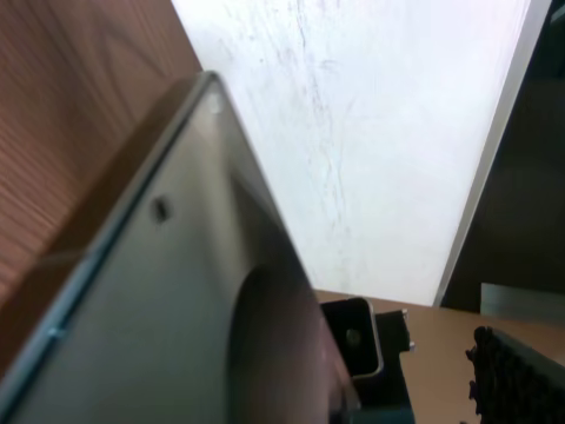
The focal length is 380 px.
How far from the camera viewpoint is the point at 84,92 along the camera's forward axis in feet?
1.09

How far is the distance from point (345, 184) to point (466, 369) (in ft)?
1.89

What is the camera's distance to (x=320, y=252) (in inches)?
35.12

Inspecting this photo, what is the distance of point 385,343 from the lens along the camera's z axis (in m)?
0.21

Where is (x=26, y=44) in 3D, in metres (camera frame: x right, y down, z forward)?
(-0.182, -0.119, 0.283)

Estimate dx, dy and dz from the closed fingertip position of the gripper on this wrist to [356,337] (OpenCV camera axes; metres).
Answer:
(0.034, 0.033, 0.108)

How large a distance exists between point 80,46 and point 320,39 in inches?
9.20

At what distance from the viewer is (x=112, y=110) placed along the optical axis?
367mm

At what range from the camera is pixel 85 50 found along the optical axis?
1.080 feet

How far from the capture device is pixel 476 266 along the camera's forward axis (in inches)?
36.53

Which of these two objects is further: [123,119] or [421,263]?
[421,263]

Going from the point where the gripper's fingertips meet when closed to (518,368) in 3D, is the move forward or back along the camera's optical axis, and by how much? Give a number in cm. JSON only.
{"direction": "back", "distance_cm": 2.2}

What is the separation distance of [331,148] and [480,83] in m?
0.22

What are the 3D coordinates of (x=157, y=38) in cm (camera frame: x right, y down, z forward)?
(-13.2, -18.3, 41.2)

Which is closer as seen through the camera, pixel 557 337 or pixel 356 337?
pixel 356 337

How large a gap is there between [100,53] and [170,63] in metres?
0.10

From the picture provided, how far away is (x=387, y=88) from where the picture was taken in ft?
1.48

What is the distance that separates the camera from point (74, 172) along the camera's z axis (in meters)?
0.34

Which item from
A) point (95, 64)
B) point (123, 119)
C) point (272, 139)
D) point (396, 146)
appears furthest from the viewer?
point (272, 139)

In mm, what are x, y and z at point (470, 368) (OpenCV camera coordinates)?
(442, 368, 867)

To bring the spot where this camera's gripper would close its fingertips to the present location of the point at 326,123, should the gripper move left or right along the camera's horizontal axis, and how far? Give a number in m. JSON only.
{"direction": "right", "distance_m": 0.056}

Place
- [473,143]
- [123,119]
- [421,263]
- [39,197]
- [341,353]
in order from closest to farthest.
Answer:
[341,353], [39,197], [123,119], [473,143], [421,263]

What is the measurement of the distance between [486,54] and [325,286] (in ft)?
2.58

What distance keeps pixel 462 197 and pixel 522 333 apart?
1.694ft

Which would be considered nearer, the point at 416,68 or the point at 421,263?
the point at 416,68

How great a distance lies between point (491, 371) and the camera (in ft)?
0.28

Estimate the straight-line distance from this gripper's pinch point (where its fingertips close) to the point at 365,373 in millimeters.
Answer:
119
